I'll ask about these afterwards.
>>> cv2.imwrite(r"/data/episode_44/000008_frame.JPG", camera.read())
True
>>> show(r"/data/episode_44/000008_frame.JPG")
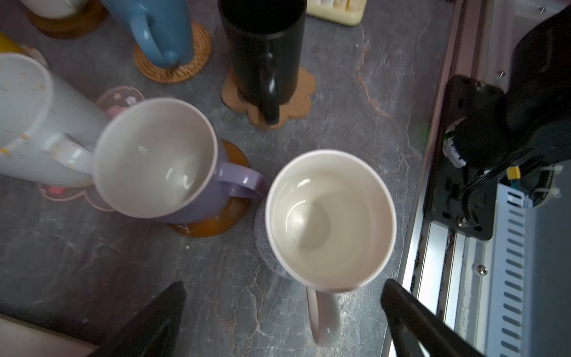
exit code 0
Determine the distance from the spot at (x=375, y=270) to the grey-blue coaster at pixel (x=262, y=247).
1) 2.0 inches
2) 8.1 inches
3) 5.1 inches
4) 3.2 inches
3
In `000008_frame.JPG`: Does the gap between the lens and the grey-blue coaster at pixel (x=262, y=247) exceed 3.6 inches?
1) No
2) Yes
2
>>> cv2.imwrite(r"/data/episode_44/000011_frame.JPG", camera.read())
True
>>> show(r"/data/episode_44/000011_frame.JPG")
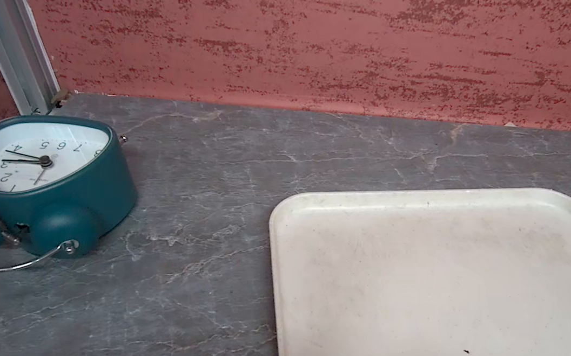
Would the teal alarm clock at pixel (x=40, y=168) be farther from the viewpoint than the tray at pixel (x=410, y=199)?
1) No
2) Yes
1
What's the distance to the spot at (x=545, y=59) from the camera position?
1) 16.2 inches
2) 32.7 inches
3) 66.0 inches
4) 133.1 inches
1
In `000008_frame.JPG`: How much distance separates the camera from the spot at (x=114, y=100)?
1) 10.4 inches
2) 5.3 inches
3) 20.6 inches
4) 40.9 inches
1
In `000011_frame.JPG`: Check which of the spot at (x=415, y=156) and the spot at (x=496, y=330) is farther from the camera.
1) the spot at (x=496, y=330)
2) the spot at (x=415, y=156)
2
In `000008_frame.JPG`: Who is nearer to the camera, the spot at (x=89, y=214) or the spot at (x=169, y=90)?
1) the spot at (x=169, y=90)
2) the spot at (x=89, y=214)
2
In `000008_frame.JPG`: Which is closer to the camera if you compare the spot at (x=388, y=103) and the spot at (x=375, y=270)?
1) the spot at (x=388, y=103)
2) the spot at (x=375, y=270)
2
